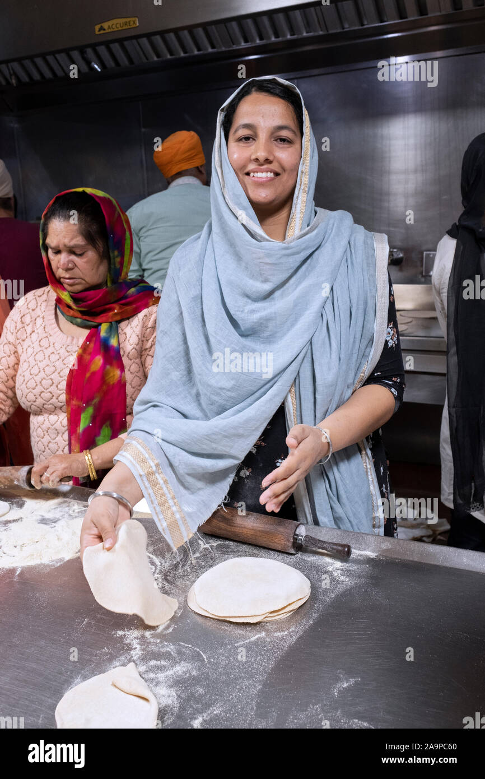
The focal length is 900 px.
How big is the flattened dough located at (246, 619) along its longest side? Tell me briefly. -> 0.19m, roughly.
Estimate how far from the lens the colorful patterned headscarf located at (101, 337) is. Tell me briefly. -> Somewhere near 2.14m.
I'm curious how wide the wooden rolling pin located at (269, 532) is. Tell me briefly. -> Around 0.06m across.
